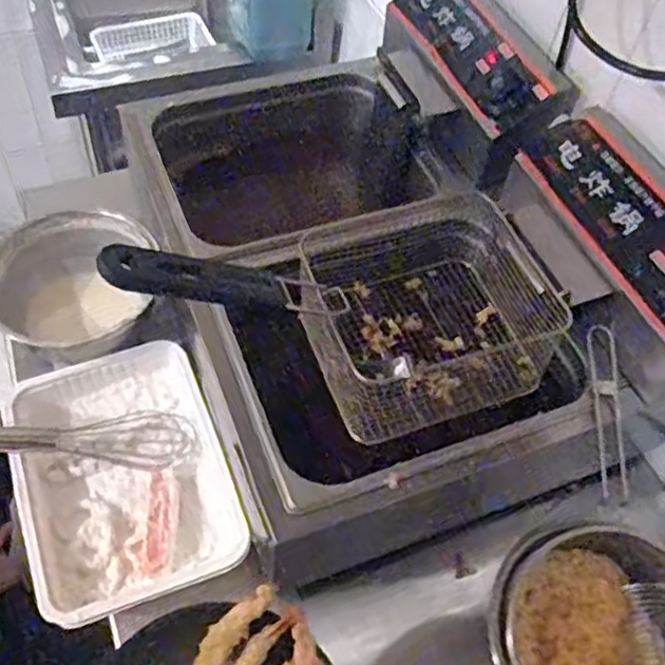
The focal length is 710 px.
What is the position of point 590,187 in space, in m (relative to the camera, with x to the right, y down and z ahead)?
(0.249, -0.141, 0.690)

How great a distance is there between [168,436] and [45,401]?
0.495ft

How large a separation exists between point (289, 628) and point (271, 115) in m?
0.614

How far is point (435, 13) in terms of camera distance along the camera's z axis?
853 mm

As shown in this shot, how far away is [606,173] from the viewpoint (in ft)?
2.248

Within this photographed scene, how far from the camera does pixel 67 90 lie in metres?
1.188

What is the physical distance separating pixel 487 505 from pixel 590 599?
11.7 cm

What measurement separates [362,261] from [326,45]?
0.638 metres

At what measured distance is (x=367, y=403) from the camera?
64.7cm

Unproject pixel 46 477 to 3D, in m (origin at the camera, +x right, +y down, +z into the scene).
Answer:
(-0.302, 0.153, 0.748)

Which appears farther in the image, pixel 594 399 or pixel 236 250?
pixel 236 250

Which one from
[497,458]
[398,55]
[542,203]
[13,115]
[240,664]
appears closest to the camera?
[240,664]

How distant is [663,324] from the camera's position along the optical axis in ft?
2.039

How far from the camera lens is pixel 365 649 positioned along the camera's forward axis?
2.510 feet

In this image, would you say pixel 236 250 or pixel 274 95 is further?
pixel 274 95

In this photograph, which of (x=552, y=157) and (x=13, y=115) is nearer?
(x=552, y=157)

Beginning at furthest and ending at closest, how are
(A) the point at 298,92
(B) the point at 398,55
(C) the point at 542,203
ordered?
1. (A) the point at 298,92
2. (B) the point at 398,55
3. (C) the point at 542,203

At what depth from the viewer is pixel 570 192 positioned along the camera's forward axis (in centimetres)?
69.9

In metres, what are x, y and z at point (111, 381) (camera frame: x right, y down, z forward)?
(-0.255, 0.056, 0.810)

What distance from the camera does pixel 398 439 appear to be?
25.44 inches

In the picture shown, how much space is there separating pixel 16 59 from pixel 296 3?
994 millimetres

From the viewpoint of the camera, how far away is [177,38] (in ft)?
5.435

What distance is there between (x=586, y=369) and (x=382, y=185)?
1.042ft
